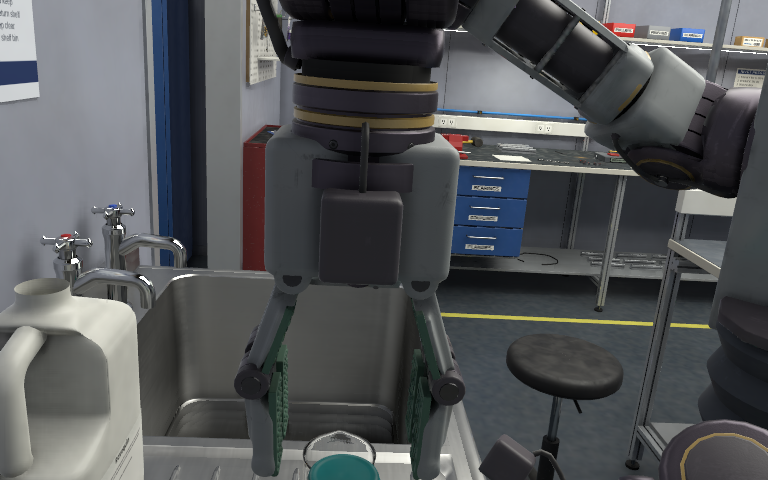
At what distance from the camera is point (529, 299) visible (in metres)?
3.820

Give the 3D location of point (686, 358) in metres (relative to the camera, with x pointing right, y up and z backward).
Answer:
(1.520, -0.595, -3.175)

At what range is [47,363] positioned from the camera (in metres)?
0.535

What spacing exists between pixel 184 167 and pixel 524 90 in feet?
7.096

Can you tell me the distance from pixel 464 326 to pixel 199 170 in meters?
1.957

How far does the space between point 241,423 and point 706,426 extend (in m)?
1.085

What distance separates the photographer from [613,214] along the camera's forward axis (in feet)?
11.596

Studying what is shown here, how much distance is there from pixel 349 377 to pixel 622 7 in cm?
338.8

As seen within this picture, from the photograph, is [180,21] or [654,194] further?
[654,194]

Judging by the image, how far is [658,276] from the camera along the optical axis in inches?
149.16

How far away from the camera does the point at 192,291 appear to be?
131.0cm

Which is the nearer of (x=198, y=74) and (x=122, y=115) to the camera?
(x=122, y=115)

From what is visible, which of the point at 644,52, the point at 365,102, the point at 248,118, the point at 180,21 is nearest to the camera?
the point at 365,102

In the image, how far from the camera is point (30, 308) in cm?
52.4

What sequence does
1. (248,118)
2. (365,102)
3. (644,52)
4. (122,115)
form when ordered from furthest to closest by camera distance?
(248,118) → (122,115) → (644,52) → (365,102)

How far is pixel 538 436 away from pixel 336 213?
2.385 meters

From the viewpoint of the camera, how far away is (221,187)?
2585 millimetres

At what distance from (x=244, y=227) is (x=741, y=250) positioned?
2.276 meters

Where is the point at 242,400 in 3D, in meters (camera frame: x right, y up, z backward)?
(-0.308, -0.349, -1.375)

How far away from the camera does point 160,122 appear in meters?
3.489

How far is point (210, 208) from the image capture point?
2.608 metres

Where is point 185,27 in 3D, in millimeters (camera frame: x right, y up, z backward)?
(-1165, 1247, -3707)

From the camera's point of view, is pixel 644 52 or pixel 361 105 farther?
pixel 644 52
